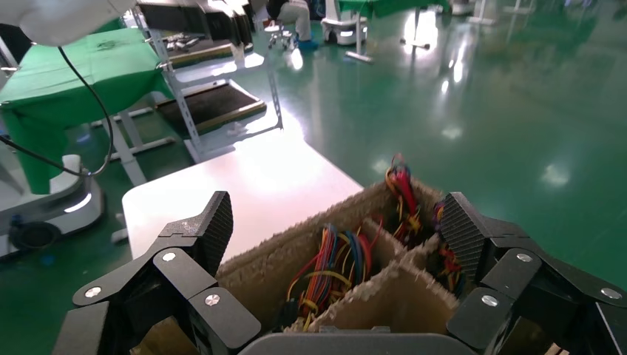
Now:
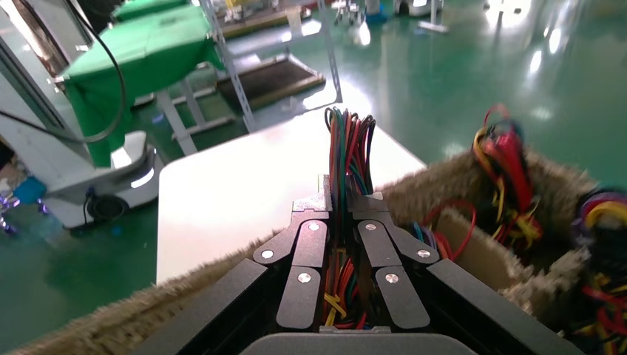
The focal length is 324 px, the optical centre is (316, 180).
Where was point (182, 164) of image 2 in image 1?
[142, 189]
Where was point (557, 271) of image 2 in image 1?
[428, 243]
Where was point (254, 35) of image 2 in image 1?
[200, 65]
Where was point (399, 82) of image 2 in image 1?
[331, 106]
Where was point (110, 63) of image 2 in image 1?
[54, 90]
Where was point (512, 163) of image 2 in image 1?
[405, 188]
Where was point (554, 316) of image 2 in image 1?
[428, 269]
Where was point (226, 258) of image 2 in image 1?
[246, 251]
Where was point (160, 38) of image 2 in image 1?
[104, 65]
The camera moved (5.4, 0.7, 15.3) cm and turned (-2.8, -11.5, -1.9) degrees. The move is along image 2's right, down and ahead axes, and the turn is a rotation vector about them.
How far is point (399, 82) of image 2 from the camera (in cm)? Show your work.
In image 1: (331, 106)
Lens distortion: small
Corrected for the turn = (331, 106) rotated by (2.8, 11.5, 1.9) degrees = (401, 88)
Parallax in y = 88 - 82 = 6 px, too small to triangulate
Depth ≈ 266.1 cm
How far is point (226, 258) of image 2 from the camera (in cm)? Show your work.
In image 1: (246, 251)
Lens distortion: small
Corrected for the turn = (246, 251) rotated by (2.8, 11.5, 1.9) degrees = (310, 232)
Parallax in x = 310 - 226 = 84 px
Pixels from centre = 310 - 316 = -6 px
Depth = (focal length × move right - pixels from centre × move ahead) / parallax = (324 × 5.4 - (-6) × 15.3) / 84 = (1749.6 - (-91.8)) / 84 = 1841.4 / 84 = 21.9 cm
